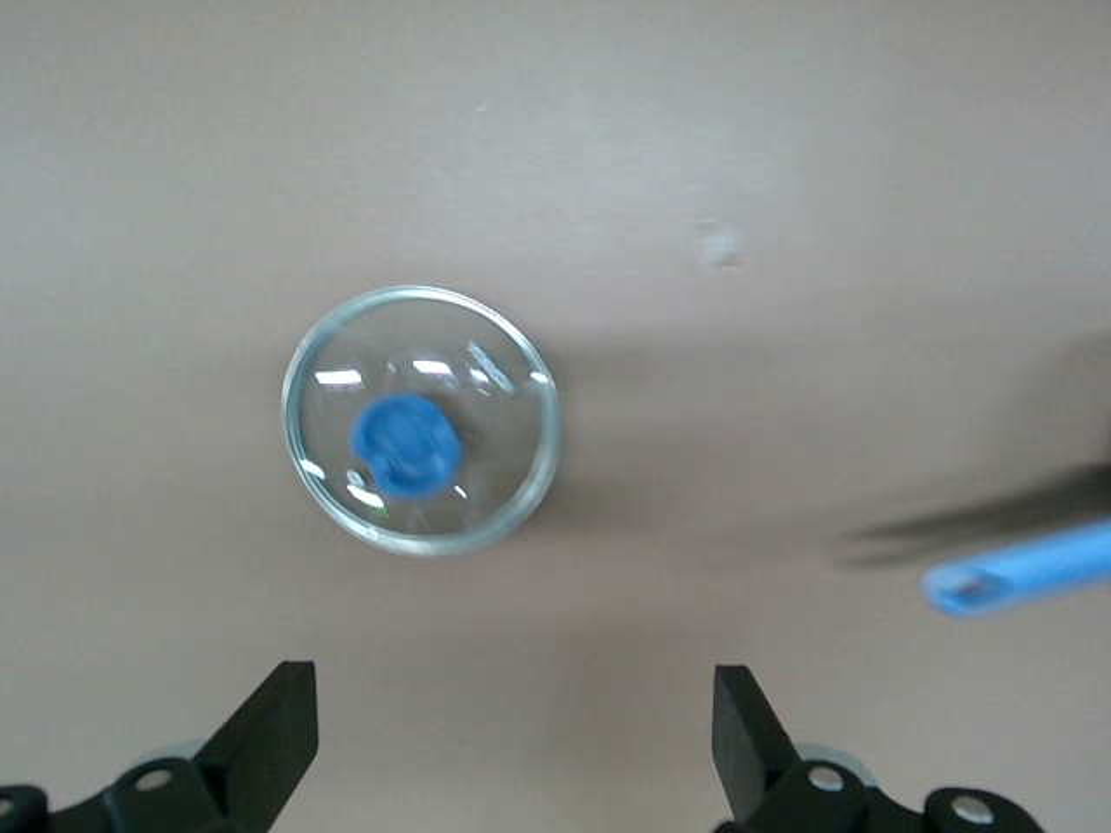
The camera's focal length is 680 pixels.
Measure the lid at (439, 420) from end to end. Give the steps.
Actual size: about 17.4 cm
Opposite edges: (285, 420), (559, 420)
Size in the image = 559 - 285 = 274 px
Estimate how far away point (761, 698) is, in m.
0.133
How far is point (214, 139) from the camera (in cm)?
39.3
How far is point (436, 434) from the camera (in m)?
0.384
